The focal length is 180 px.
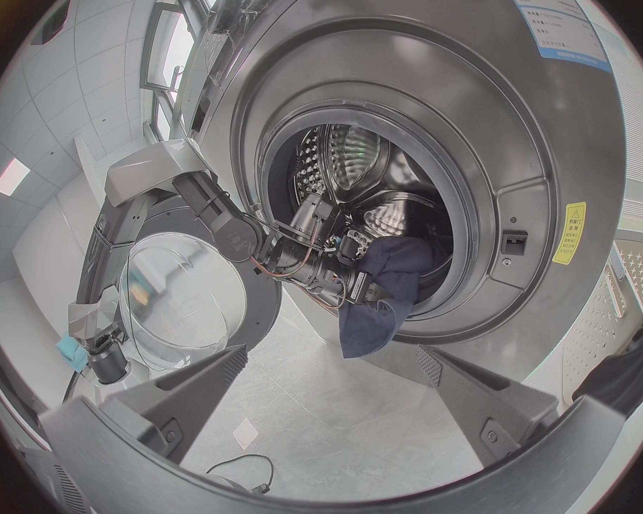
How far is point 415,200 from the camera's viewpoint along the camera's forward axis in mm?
425

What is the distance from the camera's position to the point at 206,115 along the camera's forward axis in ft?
0.77

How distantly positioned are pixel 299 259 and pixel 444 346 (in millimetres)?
266

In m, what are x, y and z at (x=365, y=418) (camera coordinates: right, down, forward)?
(0.116, 0.438, 0.384)

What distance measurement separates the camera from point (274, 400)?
0.52 m

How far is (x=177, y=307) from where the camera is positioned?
13.57 inches

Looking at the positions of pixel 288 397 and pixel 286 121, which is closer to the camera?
pixel 286 121

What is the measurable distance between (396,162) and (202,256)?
47.1 cm

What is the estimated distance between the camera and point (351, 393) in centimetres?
46.1

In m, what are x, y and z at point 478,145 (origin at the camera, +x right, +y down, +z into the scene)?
(0.110, -0.079, 0.090)

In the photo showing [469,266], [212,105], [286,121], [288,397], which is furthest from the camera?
[288,397]

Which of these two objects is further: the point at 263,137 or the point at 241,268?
the point at 241,268

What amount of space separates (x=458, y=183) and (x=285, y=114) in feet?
0.62

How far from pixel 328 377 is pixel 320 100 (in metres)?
0.67

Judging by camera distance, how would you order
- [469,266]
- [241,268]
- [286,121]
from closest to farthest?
[469,266] < [286,121] < [241,268]

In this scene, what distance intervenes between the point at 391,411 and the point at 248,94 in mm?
701

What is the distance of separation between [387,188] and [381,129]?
36.7 cm

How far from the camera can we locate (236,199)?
0.36 metres

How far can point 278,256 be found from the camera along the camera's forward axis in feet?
0.73

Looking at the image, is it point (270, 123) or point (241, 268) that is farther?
point (241, 268)

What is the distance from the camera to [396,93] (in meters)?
0.10

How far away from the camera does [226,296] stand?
1.223ft

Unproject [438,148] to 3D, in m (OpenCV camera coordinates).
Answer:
(0.088, -0.081, 0.109)
